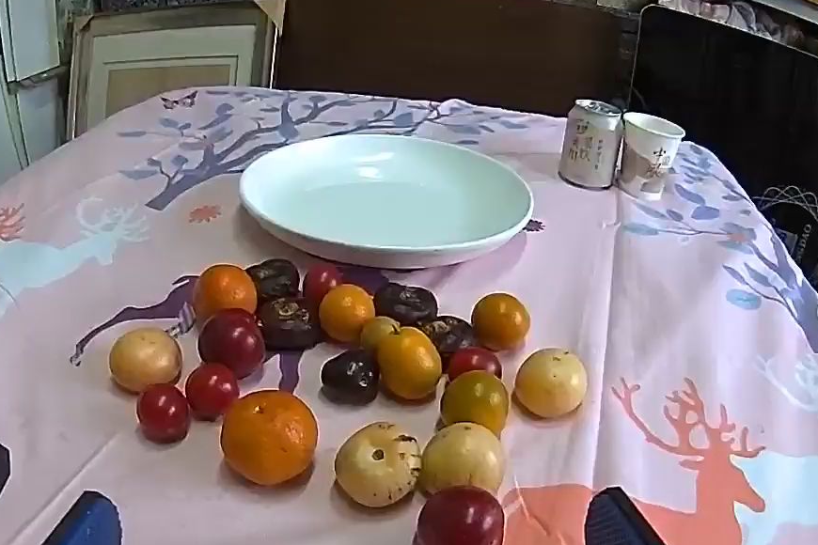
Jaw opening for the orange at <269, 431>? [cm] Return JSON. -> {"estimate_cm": 4.7}
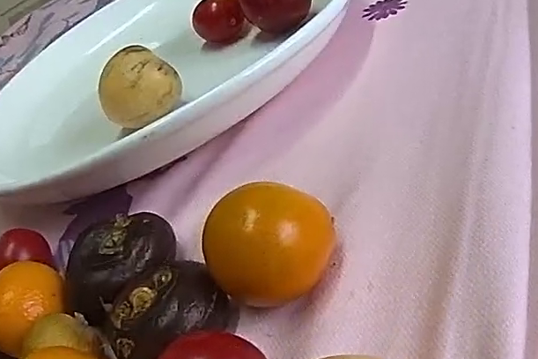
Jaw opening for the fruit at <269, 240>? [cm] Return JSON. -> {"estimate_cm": 3.8}
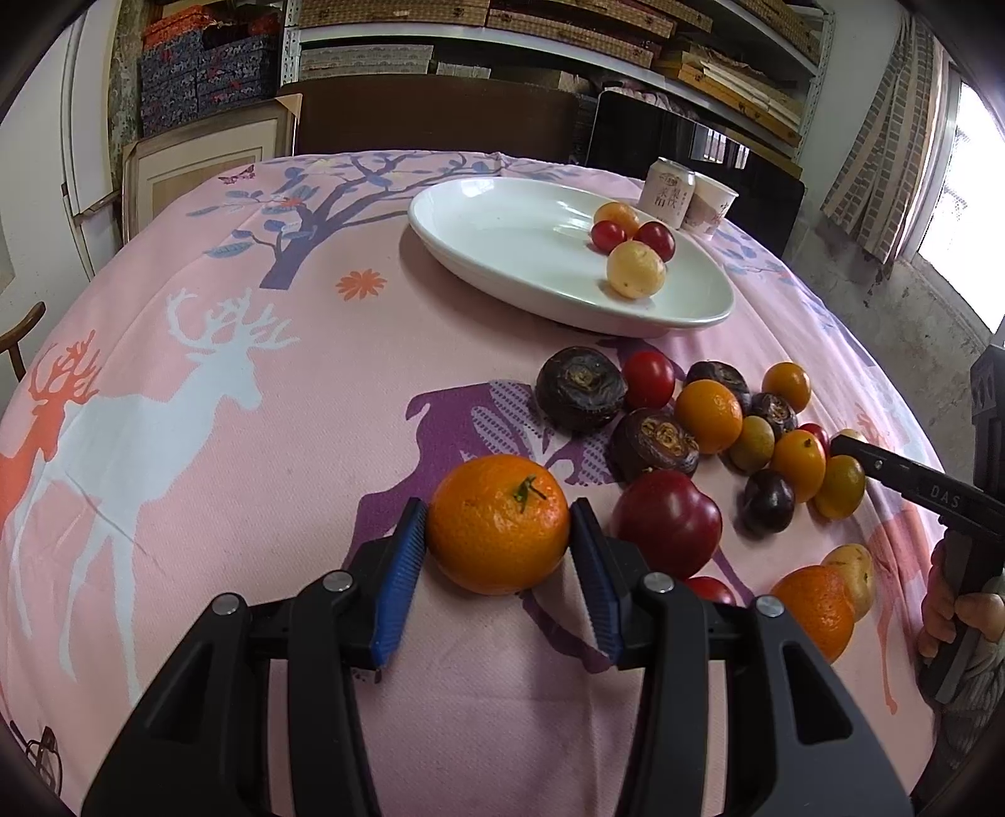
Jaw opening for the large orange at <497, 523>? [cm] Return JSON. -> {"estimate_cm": 4.2}
